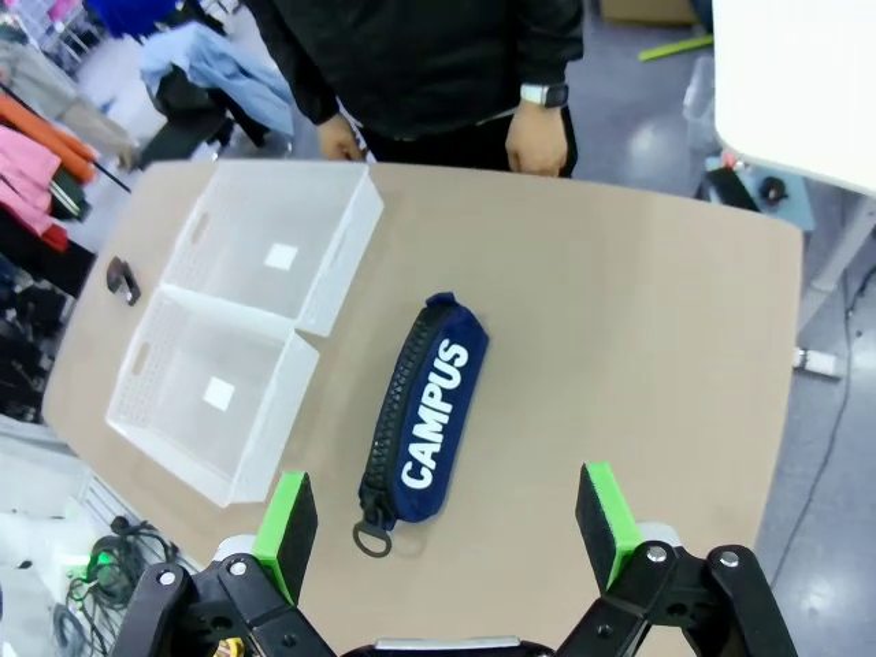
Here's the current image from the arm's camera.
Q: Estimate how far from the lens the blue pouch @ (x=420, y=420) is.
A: 474 millimeters
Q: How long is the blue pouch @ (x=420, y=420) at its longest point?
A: 251 millimeters
